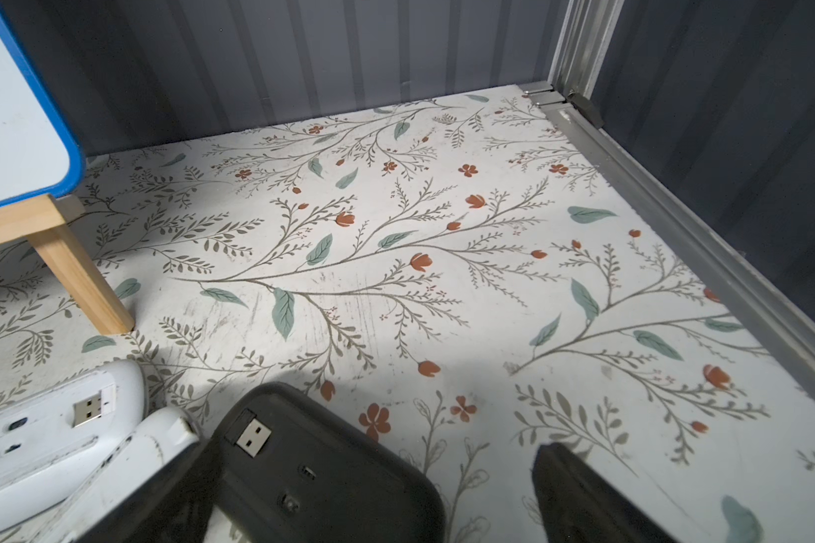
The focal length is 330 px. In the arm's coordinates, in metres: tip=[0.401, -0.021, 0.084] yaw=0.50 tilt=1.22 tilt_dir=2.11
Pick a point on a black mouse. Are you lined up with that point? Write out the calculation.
Black mouse: at (330, 493)
Spot straight below the gripper: (391, 499)
Offset right in the image ≈ -0.024 m
Offset up in the image ≈ 0.002 m
Image right, in the arm's axes = (cos(yaw), sin(yaw)) = (cos(0.50), sin(0.50)) = (0.878, 0.479)
Image up, in the arm's axes = (-sin(yaw), cos(yaw)) = (-0.479, 0.878)
Move = offset right × image right + offset up × image up = -0.024 × (0.878, 0.479) + 0.002 × (-0.479, 0.878) = (-0.022, -0.010) m
Goal = tip + move = (0.401, -0.021) + (-0.022, -0.010) = (0.379, -0.031) m
Distance to move = √((-0.022)² + (-0.010)²) = 0.024 m
Lined up (within 0.02 m)? 0.024 ≥ 0.02, so no
